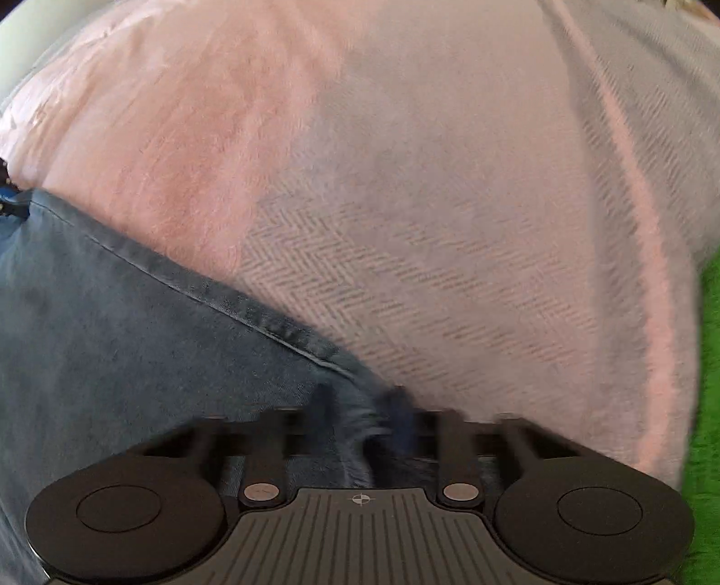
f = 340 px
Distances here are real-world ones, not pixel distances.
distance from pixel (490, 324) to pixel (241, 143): 25.0 cm
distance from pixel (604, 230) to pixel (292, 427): 27.3 cm
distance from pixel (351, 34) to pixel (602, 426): 52.4 cm
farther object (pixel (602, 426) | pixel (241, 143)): pixel (241, 143)
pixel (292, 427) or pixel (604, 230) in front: pixel (292, 427)
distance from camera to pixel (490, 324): 19.2 cm
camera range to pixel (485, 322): 19.2 cm
